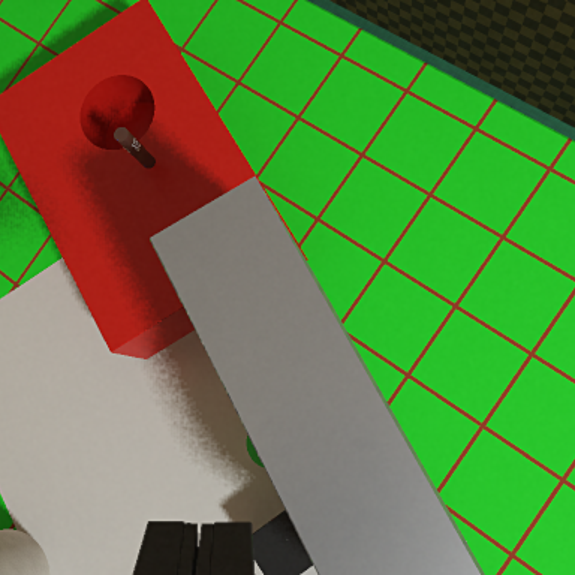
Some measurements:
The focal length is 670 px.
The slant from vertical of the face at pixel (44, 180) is 90°.
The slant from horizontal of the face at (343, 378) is 0°.
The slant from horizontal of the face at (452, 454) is 0°.
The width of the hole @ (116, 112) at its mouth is 5 cm.
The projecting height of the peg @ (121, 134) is 4 cm.
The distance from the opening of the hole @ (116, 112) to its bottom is 4 cm.
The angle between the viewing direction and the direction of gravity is 13°.
